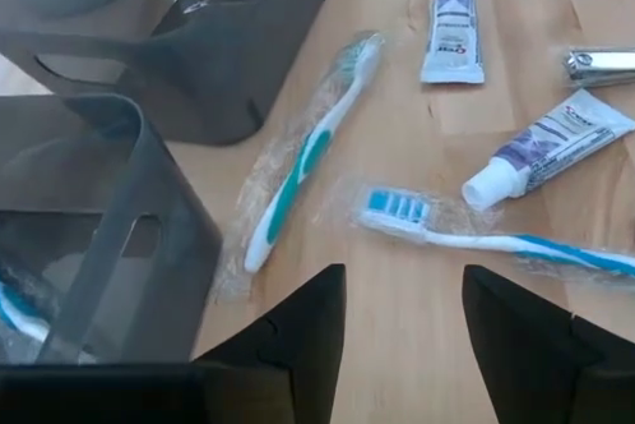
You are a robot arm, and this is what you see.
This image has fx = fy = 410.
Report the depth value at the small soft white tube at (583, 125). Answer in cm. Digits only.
20.9
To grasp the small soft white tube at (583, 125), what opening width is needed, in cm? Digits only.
2.8
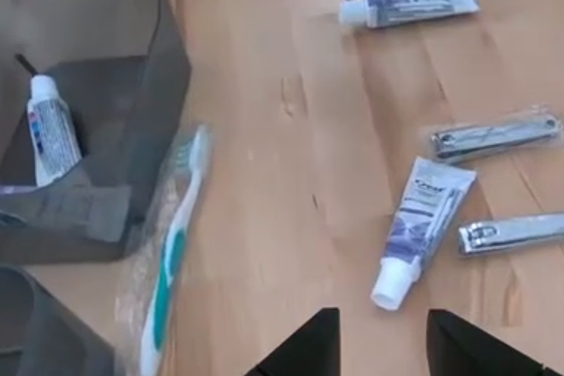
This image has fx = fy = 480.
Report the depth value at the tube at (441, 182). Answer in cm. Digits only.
27.6
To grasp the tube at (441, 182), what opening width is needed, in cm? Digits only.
2.6
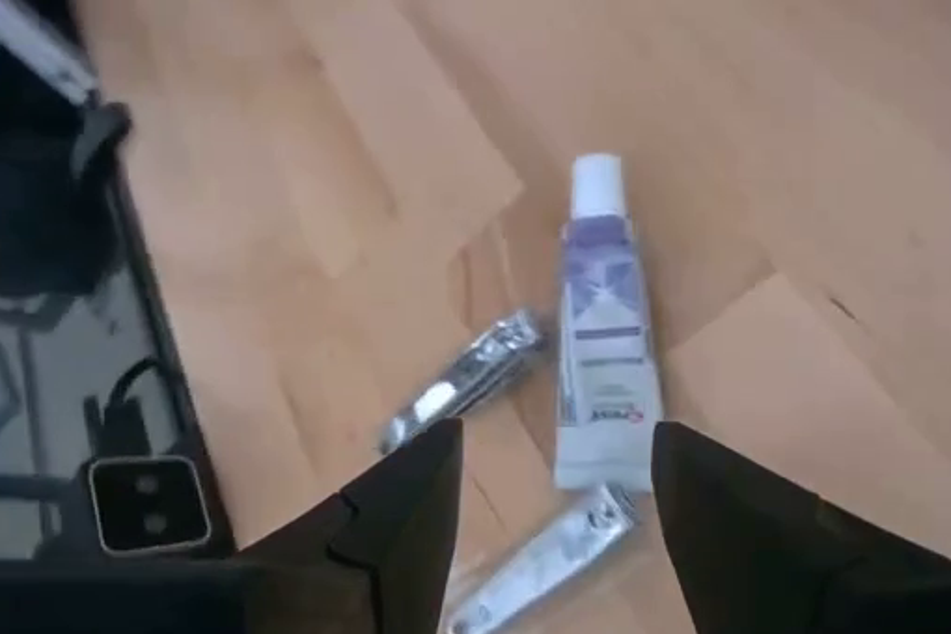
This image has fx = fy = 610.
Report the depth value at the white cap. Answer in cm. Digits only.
18.1
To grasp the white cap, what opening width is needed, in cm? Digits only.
1.5
